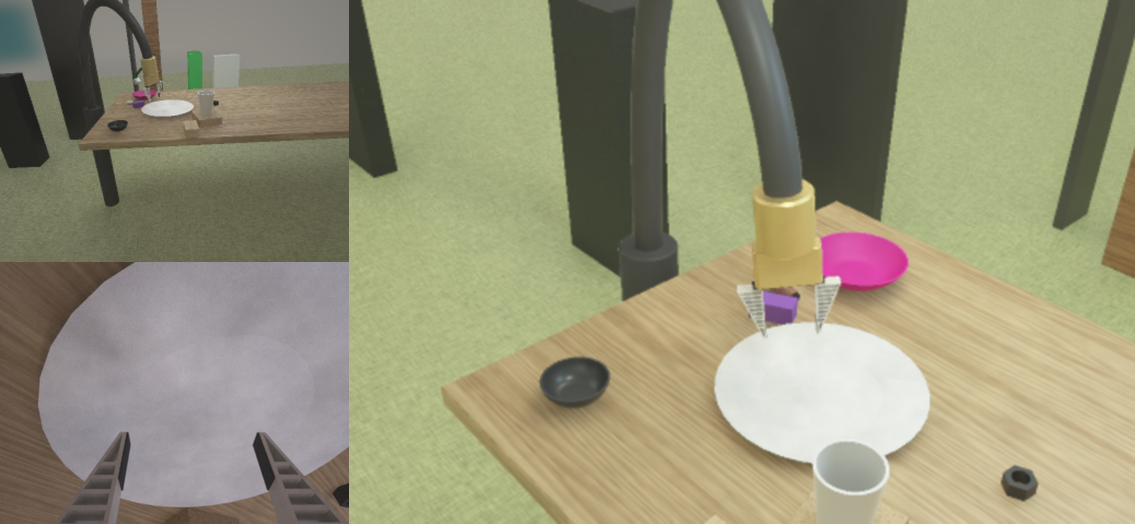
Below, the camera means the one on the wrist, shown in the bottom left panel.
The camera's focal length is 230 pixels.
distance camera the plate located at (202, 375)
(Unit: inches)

6.2 in

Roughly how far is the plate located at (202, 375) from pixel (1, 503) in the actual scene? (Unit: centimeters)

24.9 cm

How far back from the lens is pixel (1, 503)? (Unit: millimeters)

242 mm

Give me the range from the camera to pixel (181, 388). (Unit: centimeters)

16.3 cm

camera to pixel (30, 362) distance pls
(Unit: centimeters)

14.2 cm

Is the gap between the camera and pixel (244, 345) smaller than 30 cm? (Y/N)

Y

